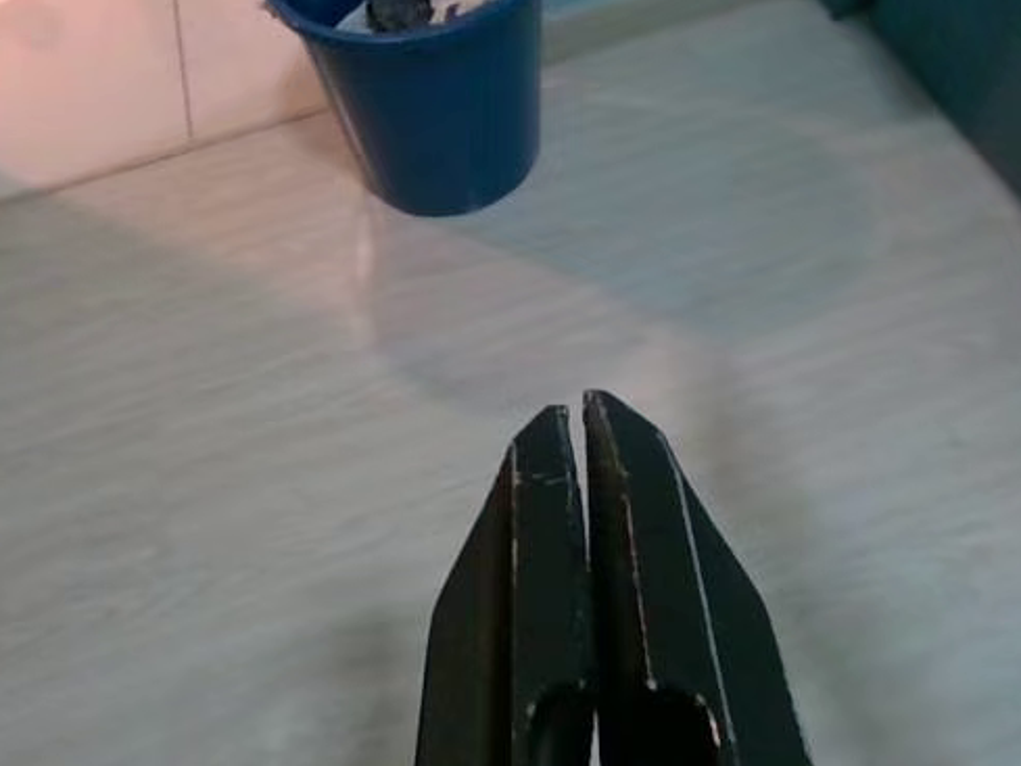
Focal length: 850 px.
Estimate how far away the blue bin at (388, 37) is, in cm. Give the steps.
Physical size ~ 23.1 cm
Edges: (303, 37), (539, 37)
Size in the image = 539 - 303 = 236 px
Depth = focal length * physical size / size in the image = 850 * 23.1 / 236 = 83.2 cm
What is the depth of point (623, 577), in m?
0.074
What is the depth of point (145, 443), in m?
0.866
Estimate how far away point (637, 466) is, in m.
0.086
